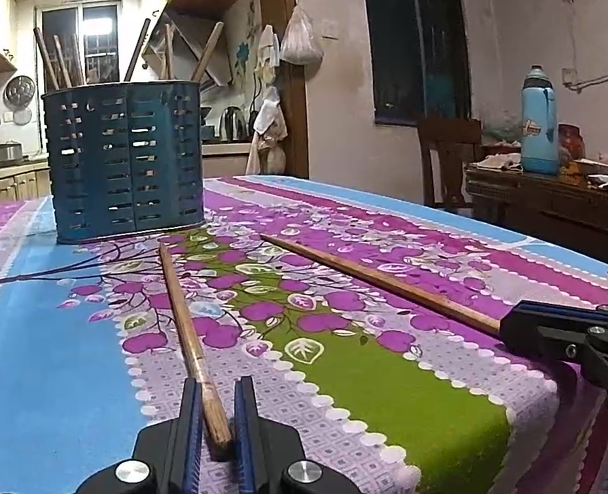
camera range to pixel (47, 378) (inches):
5.2
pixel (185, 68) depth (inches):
100.5
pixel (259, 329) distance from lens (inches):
7.3
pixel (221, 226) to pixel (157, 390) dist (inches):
10.5
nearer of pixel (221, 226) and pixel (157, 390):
pixel (157, 390)
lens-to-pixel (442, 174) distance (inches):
80.5
